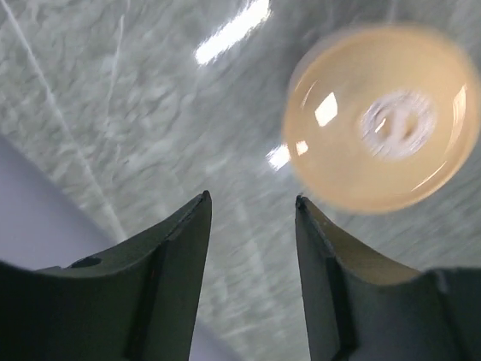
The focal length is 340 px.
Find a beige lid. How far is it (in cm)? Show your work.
Pixel: (385, 107)
Opposite edges: (383, 27), (383, 210)
Size in pixels = 210 - 27 = 183 px
Physical size ~ 11.4 cm
Distance from the camera = focal length * physical size / size in pixels = 340 * 11.4 / 183 = 21.2 cm
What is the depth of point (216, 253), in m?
0.34
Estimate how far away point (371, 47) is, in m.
0.18
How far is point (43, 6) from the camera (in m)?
0.25
